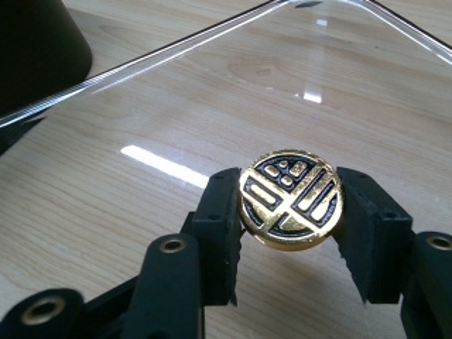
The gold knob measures 1 inch across.
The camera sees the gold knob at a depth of 4 inches.
